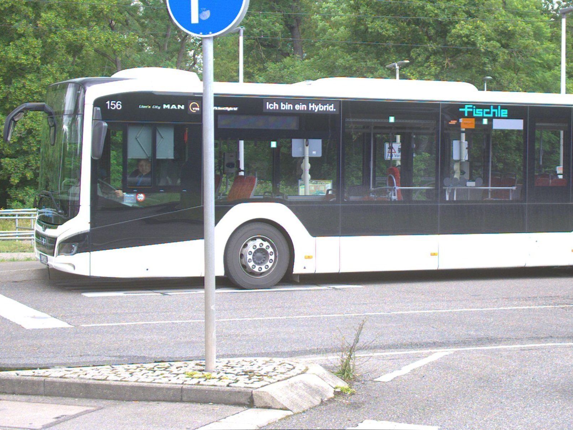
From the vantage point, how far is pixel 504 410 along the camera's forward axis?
27.0ft

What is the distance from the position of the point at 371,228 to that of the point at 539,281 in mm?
2848

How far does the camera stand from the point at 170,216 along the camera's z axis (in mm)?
16479

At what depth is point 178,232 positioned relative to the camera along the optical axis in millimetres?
16622

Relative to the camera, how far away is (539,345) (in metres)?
11.5

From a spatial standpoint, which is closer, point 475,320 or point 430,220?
point 475,320

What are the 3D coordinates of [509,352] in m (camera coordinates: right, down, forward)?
(1.97, 1.21, 10.85)

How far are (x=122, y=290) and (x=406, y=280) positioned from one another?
14.6 feet

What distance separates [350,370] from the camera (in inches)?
363

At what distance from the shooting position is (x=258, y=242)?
1695 cm

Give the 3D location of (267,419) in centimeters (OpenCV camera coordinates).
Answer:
(-12, 130, 785)

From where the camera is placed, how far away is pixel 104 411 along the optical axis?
8213 mm

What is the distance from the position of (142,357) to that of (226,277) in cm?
620

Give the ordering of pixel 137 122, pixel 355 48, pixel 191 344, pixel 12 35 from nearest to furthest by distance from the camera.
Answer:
1. pixel 191 344
2. pixel 137 122
3. pixel 355 48
4. pixel 12 35

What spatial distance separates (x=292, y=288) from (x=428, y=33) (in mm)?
30575

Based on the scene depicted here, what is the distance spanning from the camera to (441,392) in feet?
29.2

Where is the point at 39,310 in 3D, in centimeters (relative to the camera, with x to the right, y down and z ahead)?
(-286, 110, 1427)

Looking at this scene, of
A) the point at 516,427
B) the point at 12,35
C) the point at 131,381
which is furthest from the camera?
the point at 12,35

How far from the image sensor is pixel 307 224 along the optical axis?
1730 centimetres

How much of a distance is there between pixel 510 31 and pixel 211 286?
3039 cm

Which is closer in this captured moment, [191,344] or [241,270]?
[191,344]

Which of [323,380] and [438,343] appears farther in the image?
[438,343]

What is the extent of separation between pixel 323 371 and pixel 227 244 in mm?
8014
